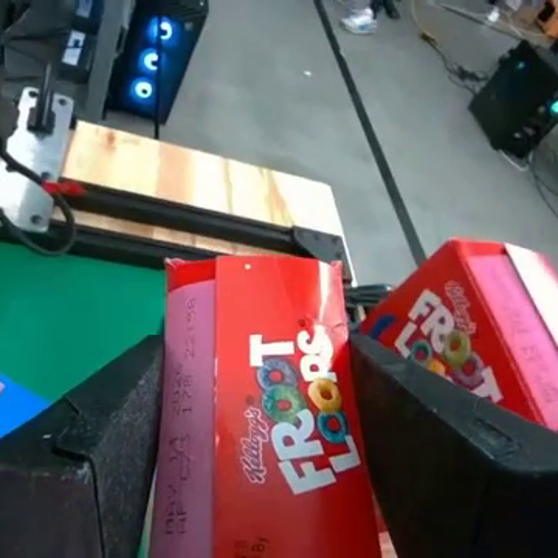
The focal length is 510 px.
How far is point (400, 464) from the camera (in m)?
0.080
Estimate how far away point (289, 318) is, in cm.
9.4
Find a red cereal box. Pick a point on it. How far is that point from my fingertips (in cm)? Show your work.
Where the fingertips would meet: pixel (269, 363), depth ≈ 10.9 cm
Red cereal box: pixel (267, 419), depth ≈ 8.5 cm
Forward = object depth - fingertip depth = 8.5 - 10.9 = -2.4 cm
Right of the fingertips ≈ -0.3 cm
Down from the fingertips ≈ 0.5 cm
Total distance = √(forward² + right² + down²) = √((-2.4)² + (-0.3)² + 0.5²) = 2.5 cm
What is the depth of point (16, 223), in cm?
40.5
